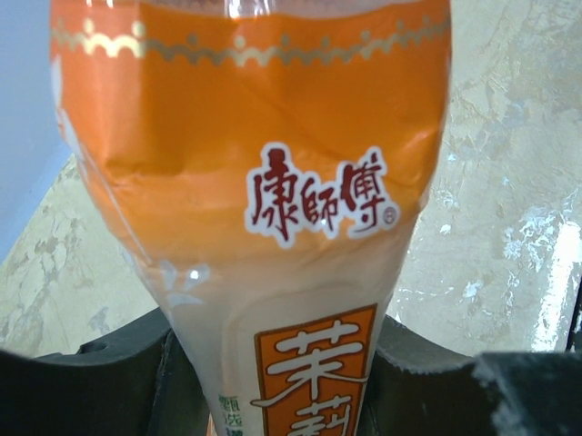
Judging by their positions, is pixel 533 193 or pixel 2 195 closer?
pixel 533 193

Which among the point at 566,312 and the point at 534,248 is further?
the point at 534,248

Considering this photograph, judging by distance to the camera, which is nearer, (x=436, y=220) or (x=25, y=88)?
(x=436, y=220)

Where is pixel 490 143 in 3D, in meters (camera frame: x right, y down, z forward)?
(0.190, -0.077, 0.346)

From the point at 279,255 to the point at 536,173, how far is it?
35.0 centimetres

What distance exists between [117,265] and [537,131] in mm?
499

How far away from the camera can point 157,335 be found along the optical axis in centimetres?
8.1

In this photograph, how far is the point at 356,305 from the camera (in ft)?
0.201

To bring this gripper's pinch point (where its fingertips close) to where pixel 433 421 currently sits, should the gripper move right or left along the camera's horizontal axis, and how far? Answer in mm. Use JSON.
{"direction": "right", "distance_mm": 27}

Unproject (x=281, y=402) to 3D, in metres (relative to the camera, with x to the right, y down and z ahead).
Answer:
(-0.003, 0.036, 0.070)

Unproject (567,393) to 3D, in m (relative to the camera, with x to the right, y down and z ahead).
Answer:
(0.024, 0.016, 0.032)

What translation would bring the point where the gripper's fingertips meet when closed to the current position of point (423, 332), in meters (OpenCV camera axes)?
(0.117, 0.072, 0.155)

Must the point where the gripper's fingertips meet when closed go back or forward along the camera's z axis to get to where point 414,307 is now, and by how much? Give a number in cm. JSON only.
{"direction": "forward", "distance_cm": 16.6}

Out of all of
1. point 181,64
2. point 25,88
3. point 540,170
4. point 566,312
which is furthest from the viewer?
point 25,88

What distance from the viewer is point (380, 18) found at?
4.5 cm

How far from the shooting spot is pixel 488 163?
0.339 metres

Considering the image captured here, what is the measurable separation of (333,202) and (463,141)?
35.5cm

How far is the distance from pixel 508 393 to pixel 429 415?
0.82 inches

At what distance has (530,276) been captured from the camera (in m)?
0.291

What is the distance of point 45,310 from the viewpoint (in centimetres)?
47.3

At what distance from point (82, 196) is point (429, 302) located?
51.1 centimetres

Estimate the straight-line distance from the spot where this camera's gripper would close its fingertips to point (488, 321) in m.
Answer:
0.226

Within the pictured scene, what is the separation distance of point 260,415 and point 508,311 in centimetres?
28.3

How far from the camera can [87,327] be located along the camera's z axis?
1.431ft

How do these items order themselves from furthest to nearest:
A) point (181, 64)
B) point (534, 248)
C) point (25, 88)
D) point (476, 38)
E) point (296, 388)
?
point (25, 88) > point (476, 38) > point (534, 248) > point (296, 388) > point (181, 64)

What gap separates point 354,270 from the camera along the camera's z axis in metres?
0.056

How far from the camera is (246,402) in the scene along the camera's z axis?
70 millimetres
